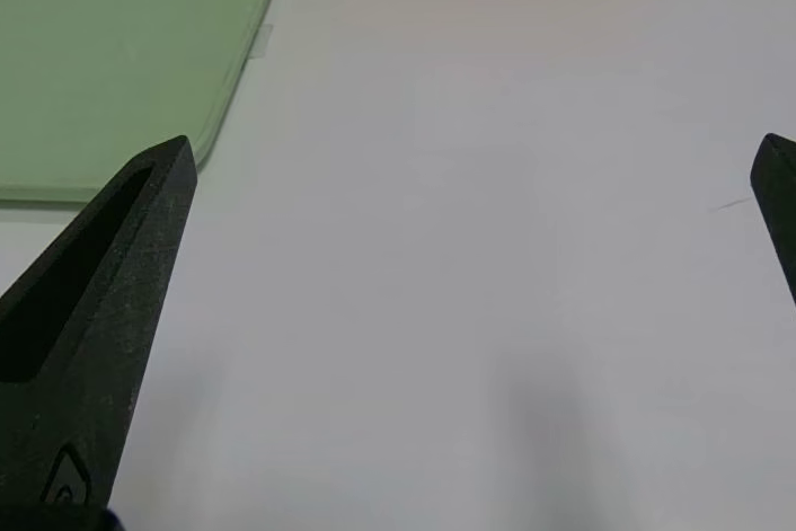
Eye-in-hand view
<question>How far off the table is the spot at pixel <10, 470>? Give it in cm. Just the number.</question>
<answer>12.1</answer>
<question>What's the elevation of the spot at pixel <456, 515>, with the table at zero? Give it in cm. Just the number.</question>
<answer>0.0</answer>
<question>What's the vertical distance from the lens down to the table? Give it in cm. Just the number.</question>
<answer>18.1</answer>
